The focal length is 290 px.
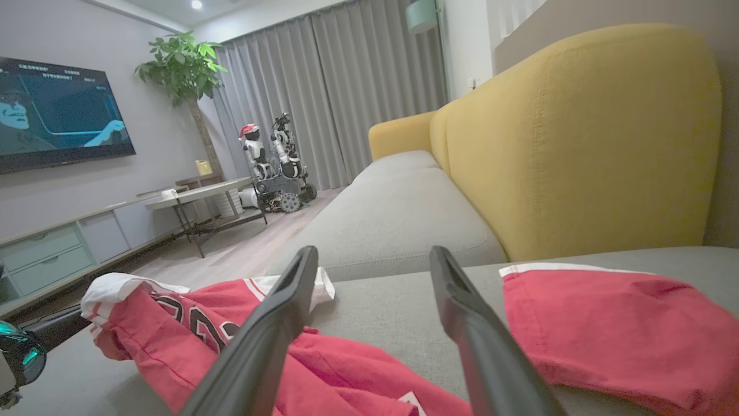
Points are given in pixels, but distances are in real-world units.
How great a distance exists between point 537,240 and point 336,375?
0.449 metres

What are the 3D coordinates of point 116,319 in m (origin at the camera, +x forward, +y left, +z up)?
(0.251, 0.230, -0.079)

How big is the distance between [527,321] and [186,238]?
3187 millimetres

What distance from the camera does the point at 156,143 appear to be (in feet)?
8.968

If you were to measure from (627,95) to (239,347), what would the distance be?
57.4 cm

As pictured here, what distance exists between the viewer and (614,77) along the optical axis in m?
0.401

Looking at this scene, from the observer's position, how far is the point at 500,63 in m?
1.454

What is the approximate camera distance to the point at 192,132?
319.4cm

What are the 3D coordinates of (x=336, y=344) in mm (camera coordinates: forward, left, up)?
(256, 31, -101)

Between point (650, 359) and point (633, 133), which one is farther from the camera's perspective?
point (633, 133)

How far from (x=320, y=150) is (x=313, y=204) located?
100.2 centimetres

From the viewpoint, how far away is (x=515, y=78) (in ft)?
1.728

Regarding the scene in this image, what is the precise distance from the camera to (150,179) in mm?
2619

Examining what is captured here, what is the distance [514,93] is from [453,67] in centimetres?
264.6

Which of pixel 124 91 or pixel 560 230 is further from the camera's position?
pixel 124 91

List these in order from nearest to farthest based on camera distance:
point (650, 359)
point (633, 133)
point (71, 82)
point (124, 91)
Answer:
point (650, 359) → point (633, 133) → point (71, 82) → point (124, 91)

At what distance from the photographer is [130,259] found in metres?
2.404

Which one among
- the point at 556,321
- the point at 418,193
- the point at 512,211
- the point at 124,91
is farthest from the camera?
the point at 124,91

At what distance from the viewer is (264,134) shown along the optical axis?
3.753 meters

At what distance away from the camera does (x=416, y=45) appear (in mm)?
3195

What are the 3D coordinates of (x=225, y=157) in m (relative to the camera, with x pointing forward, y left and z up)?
(3.638, 1.859, 0.951)

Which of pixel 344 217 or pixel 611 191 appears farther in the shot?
pixel 344 217

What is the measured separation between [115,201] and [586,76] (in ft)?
10.060
